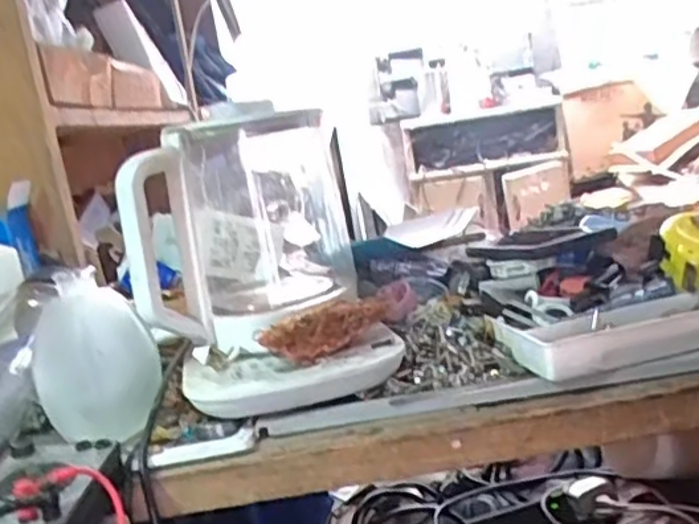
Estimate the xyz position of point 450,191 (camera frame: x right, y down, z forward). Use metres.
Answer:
(0.353, -0.247, 2.611)

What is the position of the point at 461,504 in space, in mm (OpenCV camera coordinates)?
(129, 280, 864)

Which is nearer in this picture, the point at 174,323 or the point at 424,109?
the point at 174,323

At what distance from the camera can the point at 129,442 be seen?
54.0 cm

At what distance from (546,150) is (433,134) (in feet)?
1.473

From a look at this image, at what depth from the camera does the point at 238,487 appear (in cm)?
50.7

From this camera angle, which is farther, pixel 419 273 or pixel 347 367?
pixel 419 273

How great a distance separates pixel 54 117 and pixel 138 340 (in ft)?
1.918

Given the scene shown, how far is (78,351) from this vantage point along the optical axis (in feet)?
1.758

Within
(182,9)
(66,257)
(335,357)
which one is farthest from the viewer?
(182,9)

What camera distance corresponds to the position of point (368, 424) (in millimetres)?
514

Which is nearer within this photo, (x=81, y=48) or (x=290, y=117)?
(x=290, y=117)

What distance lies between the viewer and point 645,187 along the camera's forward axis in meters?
2.654

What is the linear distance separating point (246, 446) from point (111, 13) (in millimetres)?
1187

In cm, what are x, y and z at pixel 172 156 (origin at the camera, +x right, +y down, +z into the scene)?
(-13.5, -8.0, 57.0)

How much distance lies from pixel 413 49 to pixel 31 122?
164.3 cm

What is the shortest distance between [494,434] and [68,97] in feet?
2.831

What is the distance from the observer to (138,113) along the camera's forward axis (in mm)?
1332

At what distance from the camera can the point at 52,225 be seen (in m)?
1.016

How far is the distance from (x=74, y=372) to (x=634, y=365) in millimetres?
392

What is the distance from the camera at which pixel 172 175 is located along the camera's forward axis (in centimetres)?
58.2

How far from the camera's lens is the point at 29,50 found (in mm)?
974

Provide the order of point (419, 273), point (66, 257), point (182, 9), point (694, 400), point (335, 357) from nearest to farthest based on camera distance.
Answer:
1. point (694, 400)
2. point (335, 357)
3. point (419, 273)
4. point (66, 257)
5. point (182, 9)
